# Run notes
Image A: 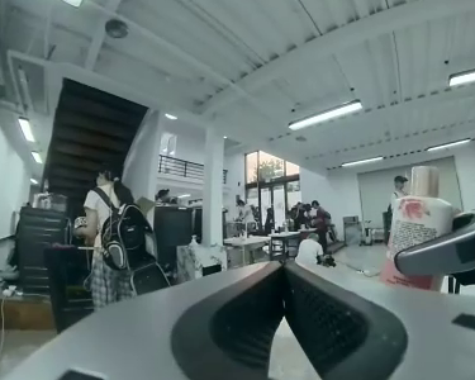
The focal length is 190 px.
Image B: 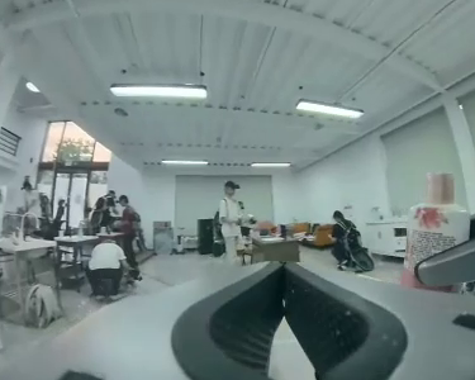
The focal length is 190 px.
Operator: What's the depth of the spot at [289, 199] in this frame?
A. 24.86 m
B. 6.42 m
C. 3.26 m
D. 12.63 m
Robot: B. 6.42 m
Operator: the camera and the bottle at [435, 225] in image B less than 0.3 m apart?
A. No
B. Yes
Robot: B. Yes
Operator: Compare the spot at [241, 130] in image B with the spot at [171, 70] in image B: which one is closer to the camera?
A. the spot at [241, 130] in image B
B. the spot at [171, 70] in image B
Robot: B. the spot at [171, 70] in image B
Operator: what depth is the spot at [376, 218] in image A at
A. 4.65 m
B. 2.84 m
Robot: A. 4.65 m
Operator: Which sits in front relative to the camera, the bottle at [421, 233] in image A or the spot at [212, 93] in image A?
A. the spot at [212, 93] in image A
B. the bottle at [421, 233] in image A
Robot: B. the bottle at [421, 233] in image A
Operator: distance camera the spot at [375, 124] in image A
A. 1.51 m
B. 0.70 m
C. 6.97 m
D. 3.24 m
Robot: D. 3.24 m
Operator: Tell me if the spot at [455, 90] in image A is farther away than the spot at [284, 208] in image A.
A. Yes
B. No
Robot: B. No
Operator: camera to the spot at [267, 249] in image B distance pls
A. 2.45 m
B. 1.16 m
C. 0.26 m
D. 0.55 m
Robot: A. 2.45 m
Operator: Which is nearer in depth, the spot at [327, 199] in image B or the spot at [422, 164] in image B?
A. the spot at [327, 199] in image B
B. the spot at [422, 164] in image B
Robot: B. the spot at [422, 164] in image B
